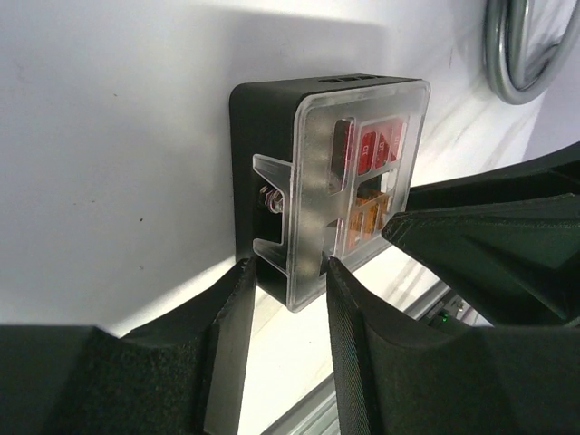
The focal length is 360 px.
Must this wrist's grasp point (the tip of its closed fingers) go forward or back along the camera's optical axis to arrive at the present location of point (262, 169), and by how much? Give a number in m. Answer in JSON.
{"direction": "back", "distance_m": 0.026}

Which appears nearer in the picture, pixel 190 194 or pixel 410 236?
pixel 190 194

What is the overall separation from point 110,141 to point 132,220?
0.027m

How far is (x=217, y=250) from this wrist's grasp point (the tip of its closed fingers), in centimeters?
2.5

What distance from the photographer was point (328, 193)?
132 mm

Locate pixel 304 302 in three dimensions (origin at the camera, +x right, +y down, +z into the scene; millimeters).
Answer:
(6, 34, 146)

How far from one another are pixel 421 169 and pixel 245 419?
0.706ft

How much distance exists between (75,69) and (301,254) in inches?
3.53

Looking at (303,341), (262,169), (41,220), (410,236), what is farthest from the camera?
(303,341)

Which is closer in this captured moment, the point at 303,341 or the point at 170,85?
the point at 170,85

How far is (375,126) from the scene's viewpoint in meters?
0.139

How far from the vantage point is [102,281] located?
0.390ft

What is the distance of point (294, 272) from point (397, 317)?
0.057 meters

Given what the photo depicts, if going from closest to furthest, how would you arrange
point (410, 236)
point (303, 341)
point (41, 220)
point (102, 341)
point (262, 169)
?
1. point (102, 341)
2. point (41, 220)
3. point (262, 169)
4. point (410, 236)
5. point (303, 341)

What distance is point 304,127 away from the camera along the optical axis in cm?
11.1

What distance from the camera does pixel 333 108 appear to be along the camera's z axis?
0.118 metres

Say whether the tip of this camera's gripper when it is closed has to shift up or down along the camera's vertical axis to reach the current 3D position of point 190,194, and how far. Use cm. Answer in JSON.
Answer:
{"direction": "up", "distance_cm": 2.7}

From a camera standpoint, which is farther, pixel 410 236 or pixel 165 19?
pixel 410 236

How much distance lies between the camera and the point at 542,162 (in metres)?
0.162

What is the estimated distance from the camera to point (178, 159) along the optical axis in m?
0.123

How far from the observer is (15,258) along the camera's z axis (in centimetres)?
9.8

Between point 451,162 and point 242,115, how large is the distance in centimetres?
24.9

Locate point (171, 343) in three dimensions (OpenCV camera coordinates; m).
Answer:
(-0.023, 0.024, 0.067)

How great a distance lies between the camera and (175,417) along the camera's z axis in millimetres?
69

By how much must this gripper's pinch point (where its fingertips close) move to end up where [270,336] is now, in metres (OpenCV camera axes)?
(-0.005, 0.050, 0.055)

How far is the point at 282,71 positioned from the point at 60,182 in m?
0.089

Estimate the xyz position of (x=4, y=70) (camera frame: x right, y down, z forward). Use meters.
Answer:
(-0.067, -0.035, 0.083)
